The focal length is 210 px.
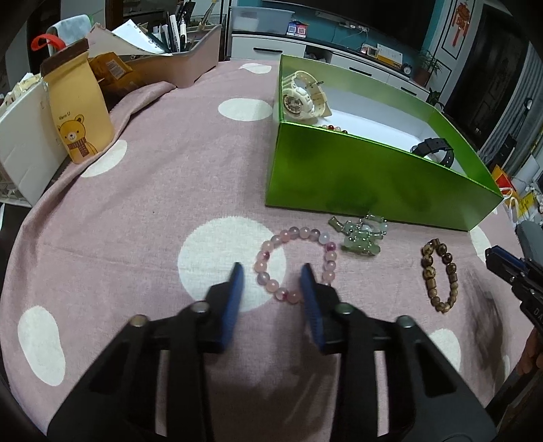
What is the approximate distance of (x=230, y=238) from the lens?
14.1cm

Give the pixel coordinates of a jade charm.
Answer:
[361,236]

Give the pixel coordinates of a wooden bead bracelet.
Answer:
[439,275]

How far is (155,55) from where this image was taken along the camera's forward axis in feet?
0.670

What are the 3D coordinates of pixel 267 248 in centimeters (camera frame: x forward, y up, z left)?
(13.7, -2.2, 0.3)

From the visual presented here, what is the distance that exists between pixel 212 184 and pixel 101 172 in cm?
12.7

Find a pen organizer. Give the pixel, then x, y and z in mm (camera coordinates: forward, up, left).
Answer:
(190, 51), at (233, 255, 127)

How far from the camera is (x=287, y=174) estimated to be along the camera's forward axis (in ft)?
0.431

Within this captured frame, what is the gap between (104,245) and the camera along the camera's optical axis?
119mm

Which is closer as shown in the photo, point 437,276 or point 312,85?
point 437,276

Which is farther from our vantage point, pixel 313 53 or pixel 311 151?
pixel 313 53

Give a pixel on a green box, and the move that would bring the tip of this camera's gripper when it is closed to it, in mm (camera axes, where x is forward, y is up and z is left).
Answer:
[356, 176], offset (-2, 61, -57)

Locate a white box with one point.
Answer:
[23,149]

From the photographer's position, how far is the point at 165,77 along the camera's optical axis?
0.257 metres

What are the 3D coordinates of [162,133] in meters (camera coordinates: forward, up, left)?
(0.199, 0.092, 0.123)

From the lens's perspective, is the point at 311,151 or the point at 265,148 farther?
the point at 265,148

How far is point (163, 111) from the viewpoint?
228 mm

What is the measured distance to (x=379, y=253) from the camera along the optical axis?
150 mm

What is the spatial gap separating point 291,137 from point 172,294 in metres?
0.117

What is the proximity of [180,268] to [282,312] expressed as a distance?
0.071 metres

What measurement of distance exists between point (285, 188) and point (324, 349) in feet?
0.344

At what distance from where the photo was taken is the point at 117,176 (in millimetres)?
157

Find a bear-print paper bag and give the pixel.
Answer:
[80,111]
